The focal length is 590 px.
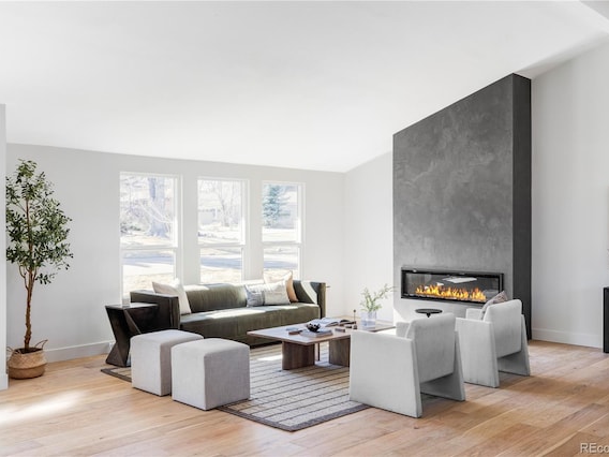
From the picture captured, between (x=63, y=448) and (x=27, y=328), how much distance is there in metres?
2.31

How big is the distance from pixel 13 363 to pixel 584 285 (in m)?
5.99

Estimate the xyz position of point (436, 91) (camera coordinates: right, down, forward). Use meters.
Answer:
(1.51, -1.55, 6.74)

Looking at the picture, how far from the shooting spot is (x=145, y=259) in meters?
6.97

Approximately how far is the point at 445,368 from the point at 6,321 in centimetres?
416

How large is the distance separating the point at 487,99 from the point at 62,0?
4820 millimetres

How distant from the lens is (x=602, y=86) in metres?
6.61

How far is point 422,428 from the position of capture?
12.9 ft

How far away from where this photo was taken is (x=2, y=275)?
5.18 metres

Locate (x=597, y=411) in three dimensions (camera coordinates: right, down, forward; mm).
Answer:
(2116, 1319, 4274)

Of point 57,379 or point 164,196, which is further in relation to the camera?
point 164,196

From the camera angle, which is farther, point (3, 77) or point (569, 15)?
point (569, 15)

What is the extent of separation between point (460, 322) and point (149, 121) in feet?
11.8

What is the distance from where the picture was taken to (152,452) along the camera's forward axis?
3.57 meters

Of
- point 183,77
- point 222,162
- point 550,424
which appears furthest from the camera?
point 222,162

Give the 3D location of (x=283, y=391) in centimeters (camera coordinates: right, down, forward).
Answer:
(-17, 135, 493)

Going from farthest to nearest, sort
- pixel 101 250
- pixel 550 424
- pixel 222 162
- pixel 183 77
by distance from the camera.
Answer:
pixel 222 162
pixel 101 250
pixel 183 77
pixel 550 424

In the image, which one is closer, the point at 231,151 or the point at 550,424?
the point at 550,424

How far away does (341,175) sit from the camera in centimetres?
923

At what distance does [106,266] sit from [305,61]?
123 inches

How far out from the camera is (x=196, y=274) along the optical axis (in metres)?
7.36

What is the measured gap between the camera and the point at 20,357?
5380 millimetres

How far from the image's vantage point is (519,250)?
6.84 m
